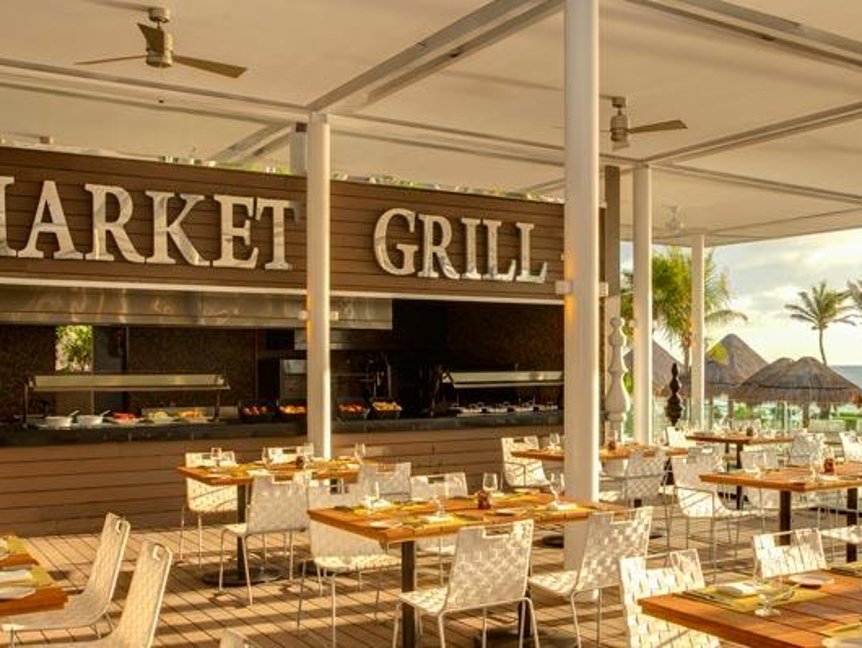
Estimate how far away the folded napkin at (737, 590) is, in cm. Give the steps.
Edges: (717, 588), (757, 590)
Physical size ≈ 14.7 cm
Size in pixels = √((757 − 717)² + (590 − 588)²) = 40 px
Focal length ≈ 1020 px
Depth = focal length × physical size ÷ size in pixels = 1020 × 14.7 ÷ 40 = 374.9 cm
